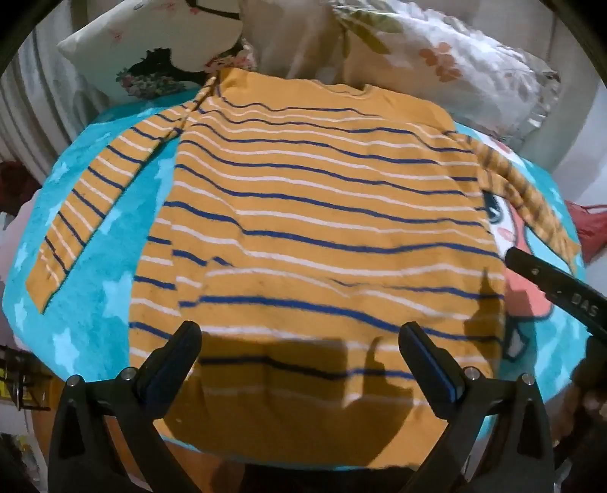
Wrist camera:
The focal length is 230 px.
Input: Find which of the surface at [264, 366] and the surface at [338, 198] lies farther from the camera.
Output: The surface at [338, 198]
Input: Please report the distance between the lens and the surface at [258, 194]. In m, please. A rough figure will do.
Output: 0.20m
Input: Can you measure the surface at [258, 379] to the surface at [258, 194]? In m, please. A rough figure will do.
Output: 0.15m
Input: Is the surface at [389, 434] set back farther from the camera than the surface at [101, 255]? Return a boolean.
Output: False
